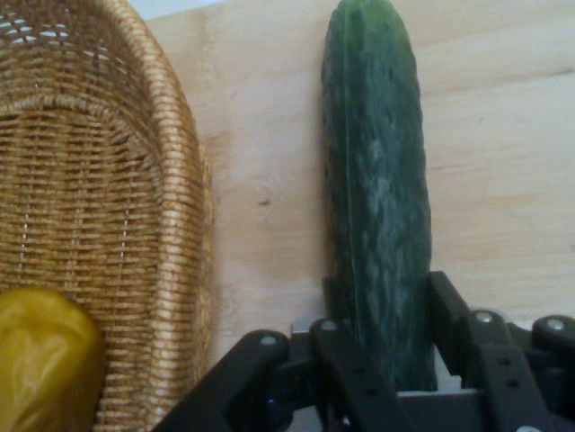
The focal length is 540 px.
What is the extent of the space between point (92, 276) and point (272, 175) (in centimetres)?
9.6

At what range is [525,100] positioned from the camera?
220 millimetres

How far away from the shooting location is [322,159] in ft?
0.78

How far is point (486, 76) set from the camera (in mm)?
226

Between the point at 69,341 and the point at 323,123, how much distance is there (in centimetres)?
13.2

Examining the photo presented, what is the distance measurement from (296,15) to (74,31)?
4.13 inches

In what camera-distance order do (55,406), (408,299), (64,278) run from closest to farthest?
(408,299) → (55,406) → (64,278)

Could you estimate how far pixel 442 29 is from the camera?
0.24 m

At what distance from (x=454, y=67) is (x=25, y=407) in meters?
0.21

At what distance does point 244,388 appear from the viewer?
0.12m

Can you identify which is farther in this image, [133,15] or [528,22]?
[528,22]

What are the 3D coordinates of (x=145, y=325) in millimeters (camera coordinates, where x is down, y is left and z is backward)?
(49, 63, -241)

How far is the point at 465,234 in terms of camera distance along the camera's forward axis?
215mm

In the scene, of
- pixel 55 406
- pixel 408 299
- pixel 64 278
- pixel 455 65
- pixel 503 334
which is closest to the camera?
pixel 503 334

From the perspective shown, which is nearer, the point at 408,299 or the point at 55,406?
the point at 408,299

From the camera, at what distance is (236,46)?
0.862 feet

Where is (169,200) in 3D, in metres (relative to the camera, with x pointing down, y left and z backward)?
(-0.005, 0.037, -0.169)

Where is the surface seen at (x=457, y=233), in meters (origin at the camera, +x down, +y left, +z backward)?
(0.007, -0.067, -0.216)

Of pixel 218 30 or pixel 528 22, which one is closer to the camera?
pixel 528 22

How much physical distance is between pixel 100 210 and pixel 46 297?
55mm

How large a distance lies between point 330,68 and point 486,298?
0.11 metres

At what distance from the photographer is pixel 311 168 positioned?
0.24 metres

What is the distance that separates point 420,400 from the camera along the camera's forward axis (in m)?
0.11
